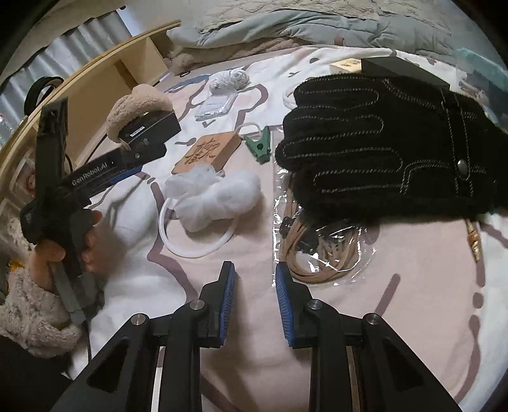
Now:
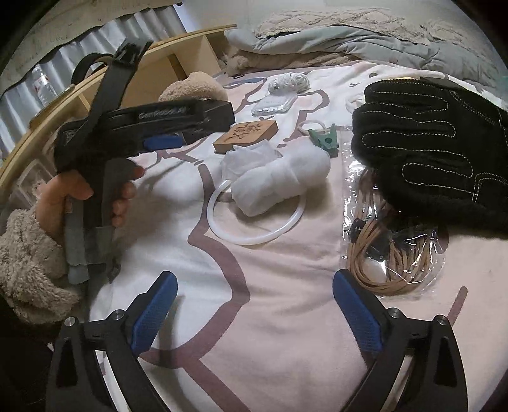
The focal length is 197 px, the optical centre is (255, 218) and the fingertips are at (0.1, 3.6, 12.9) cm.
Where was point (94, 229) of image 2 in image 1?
[77, 278]
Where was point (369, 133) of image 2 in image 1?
[290, 143]
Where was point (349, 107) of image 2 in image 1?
[286, 102]
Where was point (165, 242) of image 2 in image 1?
[132, 264]
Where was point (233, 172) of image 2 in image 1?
[175, 197]
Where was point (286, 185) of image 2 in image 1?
[215, 213]
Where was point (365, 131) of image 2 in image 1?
[288, 141]
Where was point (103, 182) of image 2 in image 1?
[72, 235]
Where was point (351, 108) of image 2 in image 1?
[287, 104]
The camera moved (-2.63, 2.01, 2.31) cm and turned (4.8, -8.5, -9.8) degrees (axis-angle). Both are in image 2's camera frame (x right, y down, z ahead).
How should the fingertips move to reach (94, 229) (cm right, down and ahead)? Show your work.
Match in image 1: (77, 278)
Lens distortion: too large to triangulate
Depth ≈ 12.4 cm
Right of the camera ≈ -13.6 cm
Down from the camera ≈ 0.9 cm
From the fingertips = (right, down, depth) - fingertips = (-13.6, 0.9, 12.4) - (0.1, 3.6, 12.9) = (-13.7, -2.7, -0.5) cm
If I closed now, would that point be between the fingertips? no
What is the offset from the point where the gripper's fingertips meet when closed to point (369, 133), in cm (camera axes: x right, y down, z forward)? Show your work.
Match in image 1: (290, 143)
Lens distortion: too large to triangulate
Depth ≈ 11.3 cm
Right of the camera ≈ 8.0 cm
Down from the camera ≈ -6.0 cm
From the fingertips = (right, down, depth) - fingertips = (8.0, -6.0, 11.3) - (0.1, 3.6, 12.9) = (7.9, -9.6, -1.6) cm
If I closed now, would that point be between the fingertips? no
